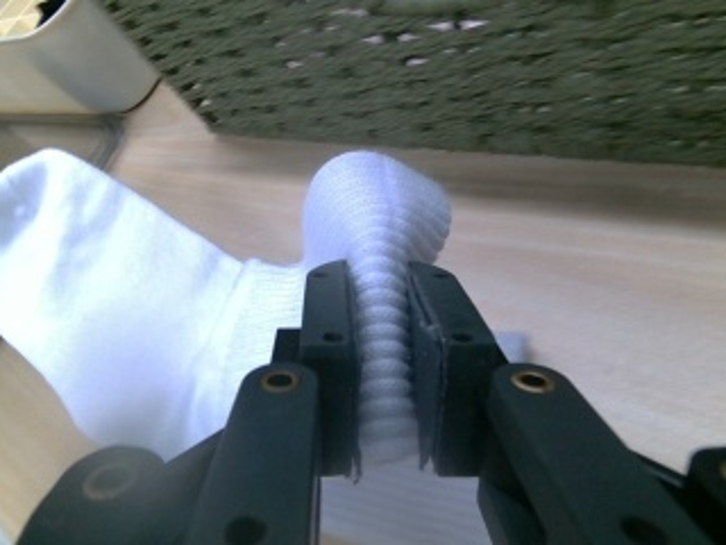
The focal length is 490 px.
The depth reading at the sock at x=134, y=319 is 18.4 cm.
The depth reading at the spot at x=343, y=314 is 8.2 cm.
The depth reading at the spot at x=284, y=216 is 23.6 cm.
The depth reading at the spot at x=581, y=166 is 18.6 cm.
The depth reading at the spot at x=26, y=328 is 18.9 cm.
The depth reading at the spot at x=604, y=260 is 16.8 cm.
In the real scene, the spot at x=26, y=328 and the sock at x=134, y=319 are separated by 4.9 cm, point to point.
